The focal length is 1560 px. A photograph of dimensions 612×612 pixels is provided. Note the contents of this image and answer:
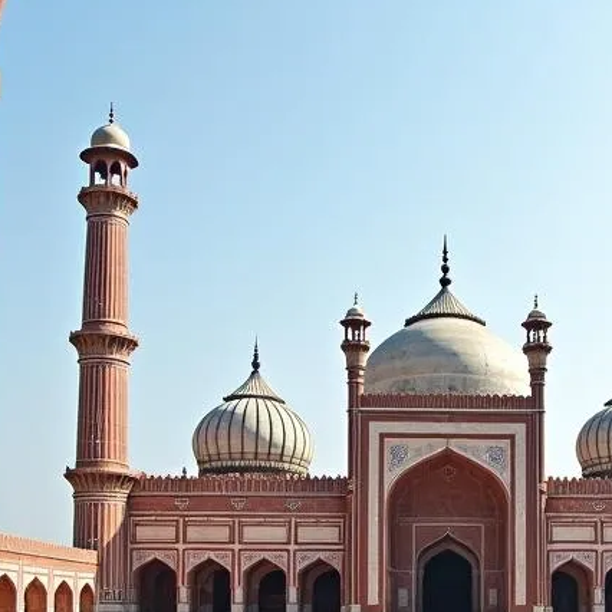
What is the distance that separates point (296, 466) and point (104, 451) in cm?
653

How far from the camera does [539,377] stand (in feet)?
108

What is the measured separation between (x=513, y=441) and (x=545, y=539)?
215cm

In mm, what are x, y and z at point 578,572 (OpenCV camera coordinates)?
(5898, 5786, 33366)

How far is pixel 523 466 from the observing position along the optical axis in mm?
32517

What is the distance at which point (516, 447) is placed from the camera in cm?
3257

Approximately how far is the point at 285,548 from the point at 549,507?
5665 millimetres

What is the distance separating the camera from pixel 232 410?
37.8 metres

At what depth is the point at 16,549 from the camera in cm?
2658

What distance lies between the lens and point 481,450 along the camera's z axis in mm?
32631

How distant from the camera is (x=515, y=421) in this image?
32.6 metres

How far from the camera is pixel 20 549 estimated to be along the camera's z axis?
2684 cm

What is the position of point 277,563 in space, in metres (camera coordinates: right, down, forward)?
(-0.58, 5.47, 33.13)

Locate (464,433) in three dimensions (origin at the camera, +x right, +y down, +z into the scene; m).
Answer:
(3.34, 2.68, 32.64)

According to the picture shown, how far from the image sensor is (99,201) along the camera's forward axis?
107 ft
